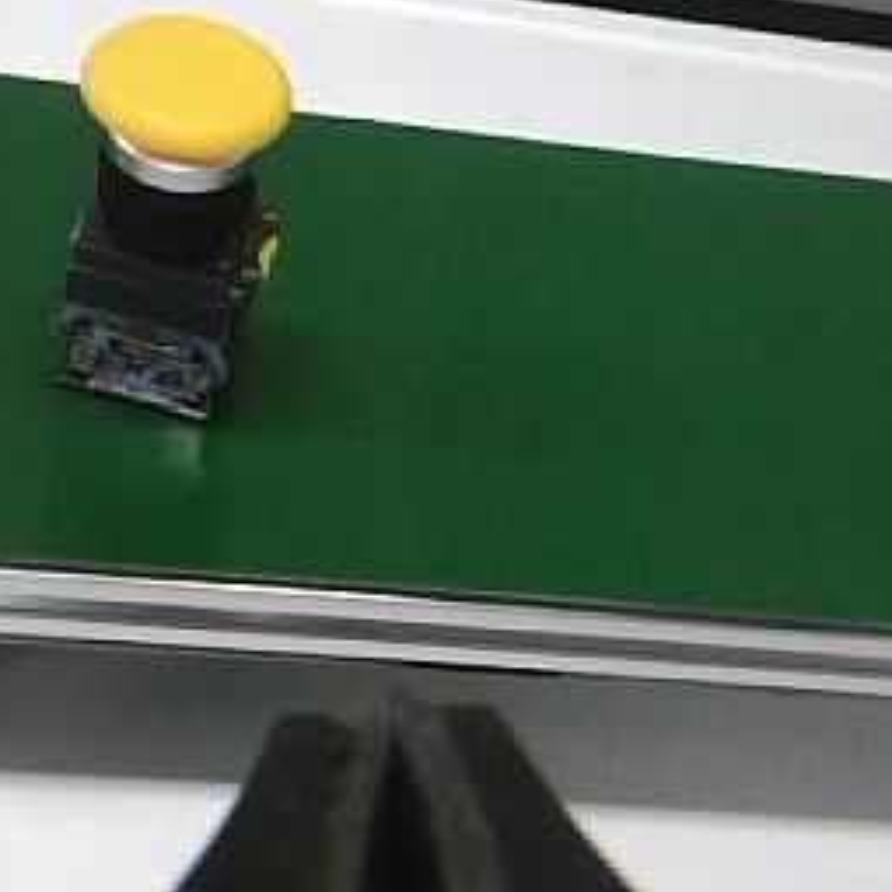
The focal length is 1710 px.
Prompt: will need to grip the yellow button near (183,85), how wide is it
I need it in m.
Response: 0.035

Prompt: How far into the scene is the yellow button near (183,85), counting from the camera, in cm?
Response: 29.4

